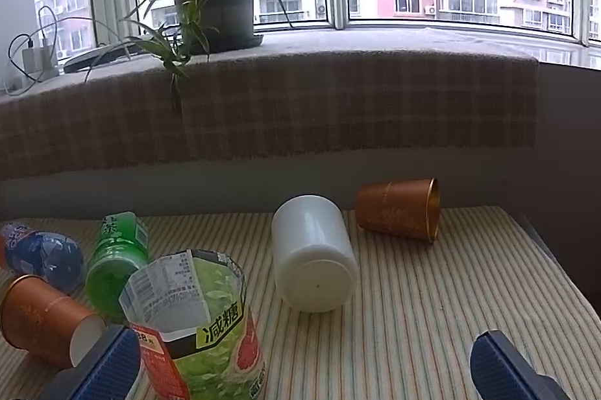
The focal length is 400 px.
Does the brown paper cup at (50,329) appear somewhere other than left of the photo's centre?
no
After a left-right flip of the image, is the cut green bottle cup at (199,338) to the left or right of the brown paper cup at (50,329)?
left
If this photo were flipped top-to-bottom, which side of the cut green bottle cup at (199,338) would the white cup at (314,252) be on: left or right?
right
